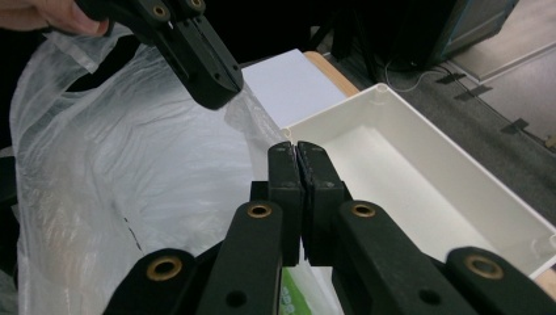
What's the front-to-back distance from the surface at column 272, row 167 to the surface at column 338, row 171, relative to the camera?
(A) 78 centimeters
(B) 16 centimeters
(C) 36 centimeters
(C)
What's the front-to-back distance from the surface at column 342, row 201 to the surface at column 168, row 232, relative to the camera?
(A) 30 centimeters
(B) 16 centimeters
(A)
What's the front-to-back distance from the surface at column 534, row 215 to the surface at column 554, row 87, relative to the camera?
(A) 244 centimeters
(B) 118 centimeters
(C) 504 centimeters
(B)
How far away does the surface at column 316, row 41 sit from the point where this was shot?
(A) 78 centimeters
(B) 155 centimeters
(B)
